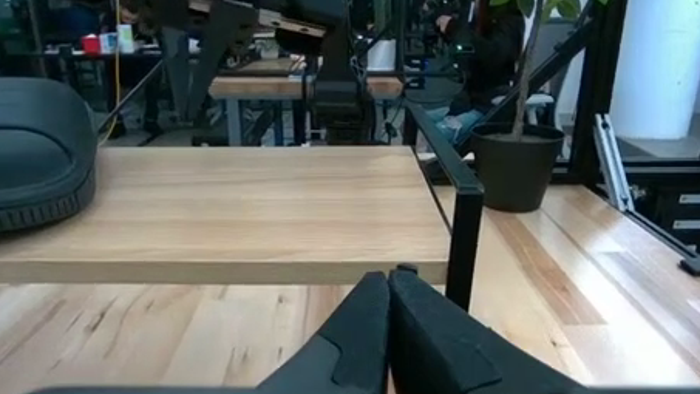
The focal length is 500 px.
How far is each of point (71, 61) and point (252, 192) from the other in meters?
3.59

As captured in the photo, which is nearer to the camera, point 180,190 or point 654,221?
point 180,190

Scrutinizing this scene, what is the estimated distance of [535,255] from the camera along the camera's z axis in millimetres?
531

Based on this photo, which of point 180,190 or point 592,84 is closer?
point 180,190

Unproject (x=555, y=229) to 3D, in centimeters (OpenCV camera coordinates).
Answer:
(24.4, 3.9, 59.6)

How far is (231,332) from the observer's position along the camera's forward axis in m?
0.40

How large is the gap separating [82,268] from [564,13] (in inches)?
22.49

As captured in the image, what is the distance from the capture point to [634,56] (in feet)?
10.14

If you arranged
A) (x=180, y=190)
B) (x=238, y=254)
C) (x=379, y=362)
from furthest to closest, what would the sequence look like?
(x=180, y=190) > (x=238, y=254) > (x=379, y=362)

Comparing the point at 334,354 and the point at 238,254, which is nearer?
the point at 334,354

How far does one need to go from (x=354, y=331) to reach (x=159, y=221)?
194mm

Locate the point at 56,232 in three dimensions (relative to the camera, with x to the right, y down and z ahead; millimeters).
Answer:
(-138, 17, 232)

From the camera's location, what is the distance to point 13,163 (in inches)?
9.29

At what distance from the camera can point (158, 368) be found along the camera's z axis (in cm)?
35.5

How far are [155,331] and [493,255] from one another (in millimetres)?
339

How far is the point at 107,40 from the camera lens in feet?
10.68

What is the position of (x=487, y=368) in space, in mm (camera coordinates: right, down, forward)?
(17, 22, 63)

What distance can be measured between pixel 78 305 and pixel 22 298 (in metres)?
0.06

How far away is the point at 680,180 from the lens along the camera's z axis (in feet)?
2.14

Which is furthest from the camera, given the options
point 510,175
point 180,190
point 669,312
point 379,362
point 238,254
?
point 510,175

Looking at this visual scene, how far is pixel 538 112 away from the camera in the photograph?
0.69 meters

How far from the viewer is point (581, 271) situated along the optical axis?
498 millimetres

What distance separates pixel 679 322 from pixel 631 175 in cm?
31.4
